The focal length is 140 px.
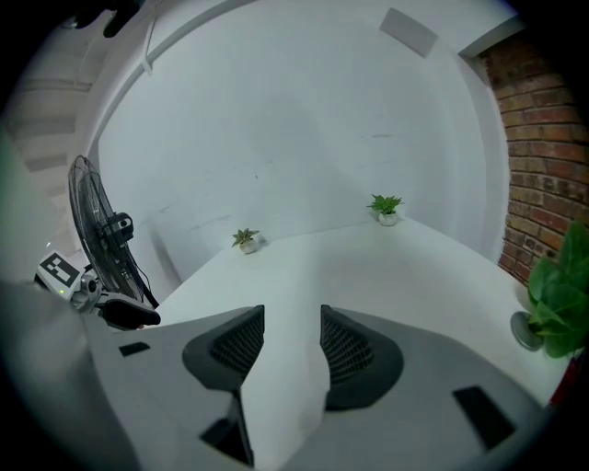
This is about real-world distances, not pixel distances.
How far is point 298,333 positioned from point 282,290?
0.339 feet

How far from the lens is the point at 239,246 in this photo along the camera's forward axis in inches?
18.31

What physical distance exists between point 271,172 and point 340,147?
0.26 metres

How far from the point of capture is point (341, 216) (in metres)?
0.49

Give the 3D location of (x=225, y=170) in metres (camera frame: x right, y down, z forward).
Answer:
(-0.264, -0.265, 0.476)

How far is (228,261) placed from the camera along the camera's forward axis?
0.46m

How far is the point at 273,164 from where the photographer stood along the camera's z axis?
0.45 meters

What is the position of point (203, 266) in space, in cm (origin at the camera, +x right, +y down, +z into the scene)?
(-34.2, 10.4, 46.9)

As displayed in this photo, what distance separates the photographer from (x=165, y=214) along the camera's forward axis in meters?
0.58

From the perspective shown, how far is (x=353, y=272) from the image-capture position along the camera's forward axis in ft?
0.85

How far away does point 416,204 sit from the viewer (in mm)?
431

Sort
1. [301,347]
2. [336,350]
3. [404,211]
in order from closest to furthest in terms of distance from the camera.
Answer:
[336,350]
[301,347]
[404,211]

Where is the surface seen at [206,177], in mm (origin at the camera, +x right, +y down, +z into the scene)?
(-361, -256, 491)

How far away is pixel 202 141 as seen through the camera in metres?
0.44

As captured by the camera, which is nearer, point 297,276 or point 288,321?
point 288,321

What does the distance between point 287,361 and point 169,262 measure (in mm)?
954

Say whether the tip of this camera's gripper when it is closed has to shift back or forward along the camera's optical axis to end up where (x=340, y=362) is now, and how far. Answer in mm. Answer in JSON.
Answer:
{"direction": "back", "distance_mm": 39}

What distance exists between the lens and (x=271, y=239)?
55.7cm

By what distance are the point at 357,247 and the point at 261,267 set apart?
0.855 feet

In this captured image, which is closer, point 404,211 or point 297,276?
point 297,276

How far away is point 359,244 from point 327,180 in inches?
9.63

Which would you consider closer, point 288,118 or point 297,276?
point 297,276

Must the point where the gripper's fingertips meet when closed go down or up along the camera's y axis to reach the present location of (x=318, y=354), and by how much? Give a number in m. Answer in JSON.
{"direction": "down", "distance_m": 0.084}

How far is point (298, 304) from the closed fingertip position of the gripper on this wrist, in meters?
0.13

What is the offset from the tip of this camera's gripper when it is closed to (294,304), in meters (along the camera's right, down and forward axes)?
(0.007, 0.059, 0.116)

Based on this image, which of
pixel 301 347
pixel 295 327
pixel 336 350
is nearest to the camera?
pixel 336 350

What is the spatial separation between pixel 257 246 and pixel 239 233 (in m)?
0.09
